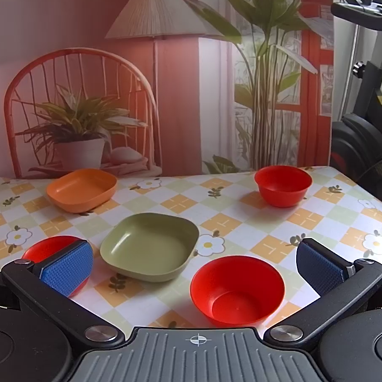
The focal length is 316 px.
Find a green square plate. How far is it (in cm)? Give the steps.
Location: (151, 250)
Opposite edges: (106, 235), (191, 256)
Size in the image = √((191 − 106)² + (256 − 235)²) = 88 px
Physical size ≈ 14.7 cm
Depth = focal length × physical size ÷ size in the image = 316 × 14.7 ÷ 88 = 52.8 cm
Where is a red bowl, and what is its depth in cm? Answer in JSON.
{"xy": [236, 289], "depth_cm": 42.2}
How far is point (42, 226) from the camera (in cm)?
57.7
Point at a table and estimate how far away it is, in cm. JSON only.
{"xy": [336, 231], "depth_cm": 53.1}
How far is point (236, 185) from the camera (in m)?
0.71
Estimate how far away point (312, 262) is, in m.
0.12
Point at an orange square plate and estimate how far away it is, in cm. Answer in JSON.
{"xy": [81, 189], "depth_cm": 70.0}
